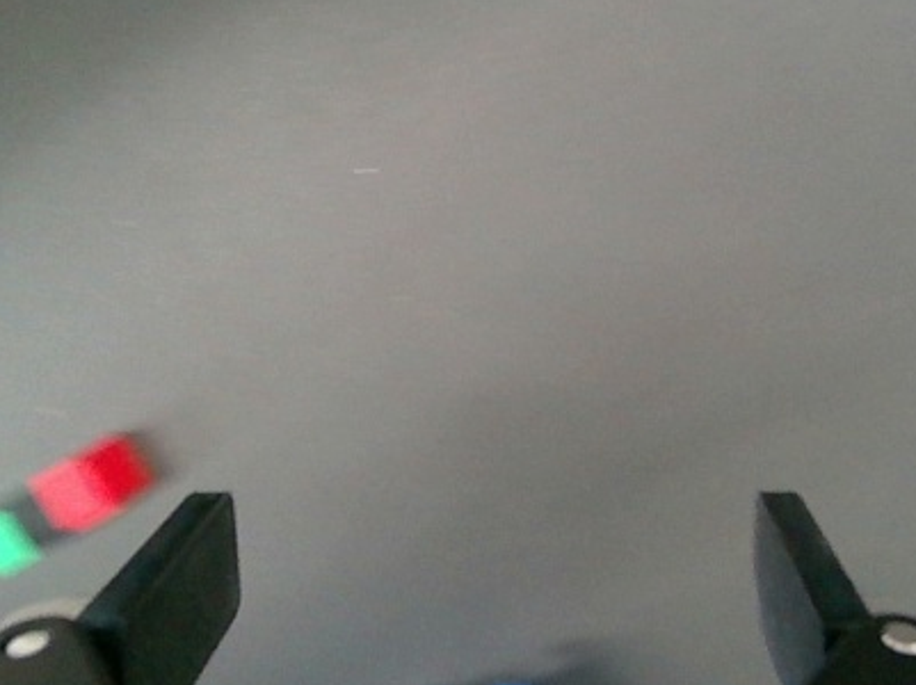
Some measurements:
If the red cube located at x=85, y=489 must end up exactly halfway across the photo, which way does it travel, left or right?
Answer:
right
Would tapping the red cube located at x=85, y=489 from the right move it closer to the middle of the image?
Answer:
no
